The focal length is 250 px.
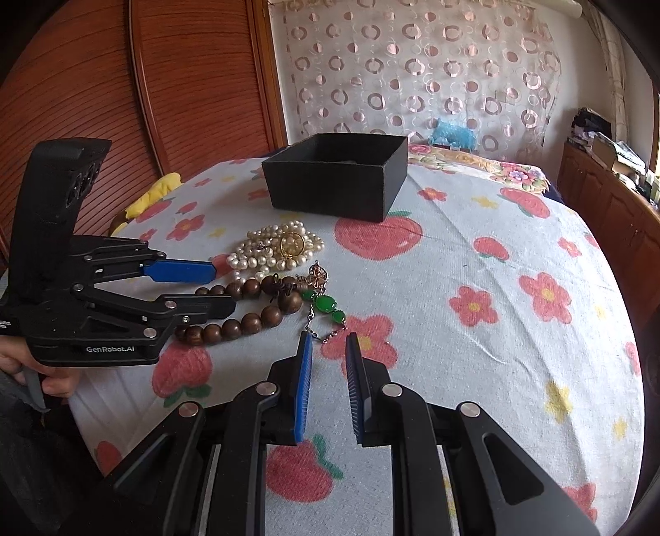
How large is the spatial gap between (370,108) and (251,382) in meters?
2.202

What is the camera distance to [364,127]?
1877 mm

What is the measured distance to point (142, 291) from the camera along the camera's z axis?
7.83 inches

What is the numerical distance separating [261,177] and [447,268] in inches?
12.11

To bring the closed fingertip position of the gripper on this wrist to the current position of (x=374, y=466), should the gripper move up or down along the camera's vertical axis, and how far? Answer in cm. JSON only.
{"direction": "down", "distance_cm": 5.0}

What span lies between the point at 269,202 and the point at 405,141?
0.174m

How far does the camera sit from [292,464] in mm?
96

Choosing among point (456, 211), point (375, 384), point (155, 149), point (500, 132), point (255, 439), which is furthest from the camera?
point (500, 132)

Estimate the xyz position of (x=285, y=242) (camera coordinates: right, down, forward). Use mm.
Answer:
(-35, -28, 199)

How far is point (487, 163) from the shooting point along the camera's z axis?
3.399 feet

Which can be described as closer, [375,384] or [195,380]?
[375,384]

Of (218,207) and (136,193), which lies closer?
(218,207)

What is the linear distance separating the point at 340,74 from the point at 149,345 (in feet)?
7.485

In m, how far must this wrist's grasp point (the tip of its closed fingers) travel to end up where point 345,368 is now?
0.015

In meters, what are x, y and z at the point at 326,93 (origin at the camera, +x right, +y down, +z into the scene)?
(-0.025, -1.585, 1.768)

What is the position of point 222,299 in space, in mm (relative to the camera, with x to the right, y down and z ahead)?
(-69, 14, 155)

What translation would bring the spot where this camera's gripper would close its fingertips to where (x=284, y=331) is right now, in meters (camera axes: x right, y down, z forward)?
(-0.029, -0.003, 0.026)

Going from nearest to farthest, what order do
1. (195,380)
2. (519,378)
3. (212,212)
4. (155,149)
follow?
(519,378)
(195,380)
(212,212)
(155,149)

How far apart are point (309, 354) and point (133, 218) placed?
2.308 feet

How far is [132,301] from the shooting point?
0.107 m

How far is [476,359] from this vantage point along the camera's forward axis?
123 mm

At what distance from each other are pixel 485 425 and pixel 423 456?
2.4 cm

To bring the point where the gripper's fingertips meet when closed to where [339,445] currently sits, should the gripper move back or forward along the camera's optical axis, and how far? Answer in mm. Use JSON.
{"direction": "back", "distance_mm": 27}

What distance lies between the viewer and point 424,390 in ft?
0.383

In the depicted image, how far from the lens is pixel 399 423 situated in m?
0.065

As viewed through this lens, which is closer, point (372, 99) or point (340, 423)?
point (340, 423)

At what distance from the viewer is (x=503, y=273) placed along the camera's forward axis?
6.58 inches
